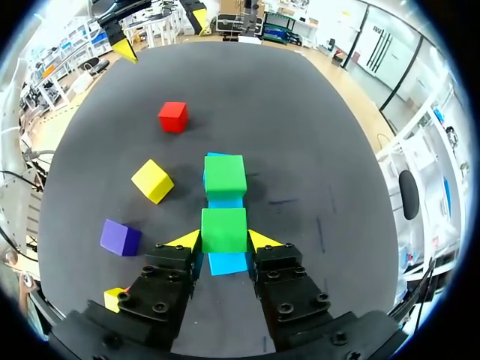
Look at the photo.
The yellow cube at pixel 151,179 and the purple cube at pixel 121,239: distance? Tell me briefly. The yellow cube at pixel 151,179 and the purple cube at pixel 121,239 are 2.6 inches apart.
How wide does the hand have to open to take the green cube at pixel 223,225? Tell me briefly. The green cube at pixel 223,225 is approximately 1.1 inches in width.
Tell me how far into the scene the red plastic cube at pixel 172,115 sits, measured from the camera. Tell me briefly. The depth of the red plastic cube at pixel 172,115 is 7.1 inches.
